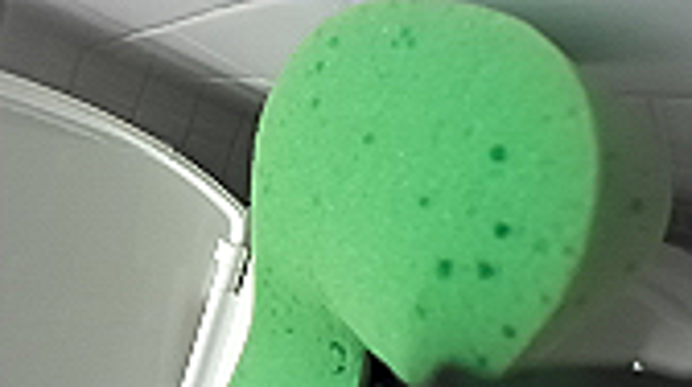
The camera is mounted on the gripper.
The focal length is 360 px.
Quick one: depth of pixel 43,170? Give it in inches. About 10.5 in
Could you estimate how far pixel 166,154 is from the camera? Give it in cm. About 29.2 cm
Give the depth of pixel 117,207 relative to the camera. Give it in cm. About 29.3 cm
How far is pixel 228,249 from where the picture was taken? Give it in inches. About 12.9 in
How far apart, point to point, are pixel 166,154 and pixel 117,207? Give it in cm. About 6.0 cm
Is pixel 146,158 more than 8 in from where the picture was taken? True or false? True
